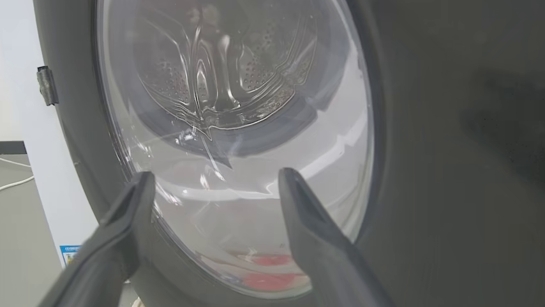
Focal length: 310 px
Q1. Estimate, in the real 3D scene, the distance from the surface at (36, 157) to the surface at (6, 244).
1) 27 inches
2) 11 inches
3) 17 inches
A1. 3

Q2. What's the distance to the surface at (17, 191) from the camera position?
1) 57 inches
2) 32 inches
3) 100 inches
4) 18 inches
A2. 2

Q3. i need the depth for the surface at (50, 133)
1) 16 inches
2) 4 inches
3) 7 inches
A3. 1

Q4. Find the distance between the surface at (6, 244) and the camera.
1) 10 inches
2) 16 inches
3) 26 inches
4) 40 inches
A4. 3

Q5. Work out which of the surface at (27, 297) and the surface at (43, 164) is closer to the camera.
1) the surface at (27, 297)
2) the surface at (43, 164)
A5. 2

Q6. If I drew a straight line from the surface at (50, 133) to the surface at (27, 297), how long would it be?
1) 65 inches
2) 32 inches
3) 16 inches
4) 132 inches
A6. 3

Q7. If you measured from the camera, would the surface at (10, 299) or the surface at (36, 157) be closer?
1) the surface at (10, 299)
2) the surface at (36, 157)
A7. 2

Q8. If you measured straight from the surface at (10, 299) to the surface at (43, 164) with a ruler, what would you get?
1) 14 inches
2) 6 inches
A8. 1

